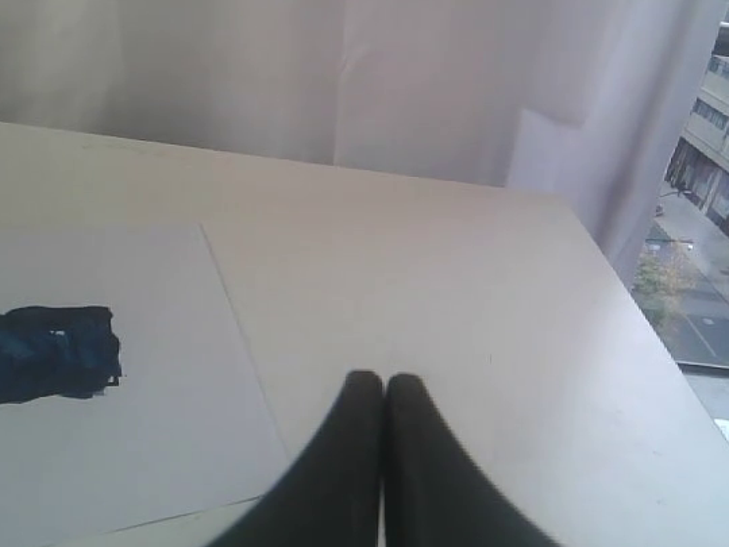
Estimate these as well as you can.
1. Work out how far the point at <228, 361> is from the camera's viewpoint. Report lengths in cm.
44.4 cm
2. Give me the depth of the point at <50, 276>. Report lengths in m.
0.502 m
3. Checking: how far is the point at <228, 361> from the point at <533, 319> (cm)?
24.5 cm
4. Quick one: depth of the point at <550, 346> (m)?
0.508 m
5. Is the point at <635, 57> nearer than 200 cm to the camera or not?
Yes
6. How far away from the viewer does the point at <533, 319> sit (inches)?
21.1 in
